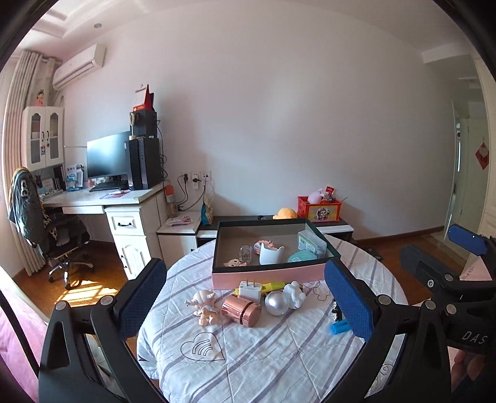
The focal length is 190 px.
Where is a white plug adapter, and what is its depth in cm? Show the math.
Position in the image: (250, 290)
Opposite edges: (237, 289), (261, 294)
Apparent size = √((261 - 237)² + (294 - 289)²) = 25 px
True size ≈ 4.3 cm
Depth = focal length × true size / apparent size = 190 × 4.3 / 25 = 32.7 cm
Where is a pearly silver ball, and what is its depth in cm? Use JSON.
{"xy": [276, 303], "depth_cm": 29.6}
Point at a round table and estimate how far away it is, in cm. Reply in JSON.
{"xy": [248, 356], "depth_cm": 21.6}
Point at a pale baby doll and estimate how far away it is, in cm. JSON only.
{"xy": [205, 307], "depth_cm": 27.3}
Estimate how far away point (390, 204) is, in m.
1.66
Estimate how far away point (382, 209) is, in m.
1.68
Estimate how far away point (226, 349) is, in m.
0.23
